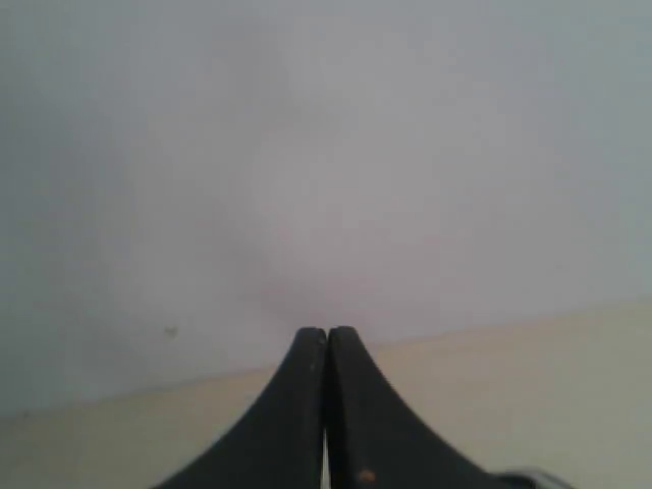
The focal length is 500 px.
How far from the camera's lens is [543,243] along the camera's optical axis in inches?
24.78

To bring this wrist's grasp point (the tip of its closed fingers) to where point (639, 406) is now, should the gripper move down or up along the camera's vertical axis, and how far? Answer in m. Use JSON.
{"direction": "down", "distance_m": 0.167}

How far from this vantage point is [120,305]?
712 millimetres

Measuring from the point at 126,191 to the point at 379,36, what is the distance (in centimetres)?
34.3

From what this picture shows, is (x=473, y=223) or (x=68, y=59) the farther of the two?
(x=473, y=223)

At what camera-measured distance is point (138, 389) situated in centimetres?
82.3

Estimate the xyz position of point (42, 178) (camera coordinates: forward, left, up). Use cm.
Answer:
(60.0, 33.4, 5.6)

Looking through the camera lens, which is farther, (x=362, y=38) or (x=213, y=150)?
(x=213, y=150)

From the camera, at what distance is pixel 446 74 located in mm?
510

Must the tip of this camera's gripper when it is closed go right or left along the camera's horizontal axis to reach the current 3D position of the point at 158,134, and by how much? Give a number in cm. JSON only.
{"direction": "left", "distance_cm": 18.4}

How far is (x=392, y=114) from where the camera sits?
21.07 inches

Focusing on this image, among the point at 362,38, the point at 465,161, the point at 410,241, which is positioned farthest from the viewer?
the point at 410,241

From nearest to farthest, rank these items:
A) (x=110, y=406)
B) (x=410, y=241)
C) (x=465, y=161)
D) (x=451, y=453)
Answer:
1. (x=451, y=453)
2. (x=465, y=161)
3. (x=410, y=241)
4. (x=110, y=406)

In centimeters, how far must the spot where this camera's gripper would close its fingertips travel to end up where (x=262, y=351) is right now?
66.6

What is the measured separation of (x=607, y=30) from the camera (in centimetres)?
48.1

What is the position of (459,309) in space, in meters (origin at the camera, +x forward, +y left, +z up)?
(0.699, -0.188, -0.116)

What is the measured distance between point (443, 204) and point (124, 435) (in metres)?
0.628

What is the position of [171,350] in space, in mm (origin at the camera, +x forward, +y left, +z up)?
(766, 232, -190)

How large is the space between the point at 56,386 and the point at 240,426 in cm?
88.9

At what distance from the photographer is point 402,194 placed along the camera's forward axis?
1.945 feet

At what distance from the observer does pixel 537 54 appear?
496 millimetres

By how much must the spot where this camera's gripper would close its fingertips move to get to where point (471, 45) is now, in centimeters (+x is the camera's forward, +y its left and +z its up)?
(37.2, -14.3, 20.7)

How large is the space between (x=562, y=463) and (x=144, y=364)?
0.590 m

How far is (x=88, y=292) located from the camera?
2.295ft

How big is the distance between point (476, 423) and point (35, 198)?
23.53 inches

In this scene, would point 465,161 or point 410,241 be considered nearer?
point 465,161

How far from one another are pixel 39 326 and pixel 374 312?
0.489 m
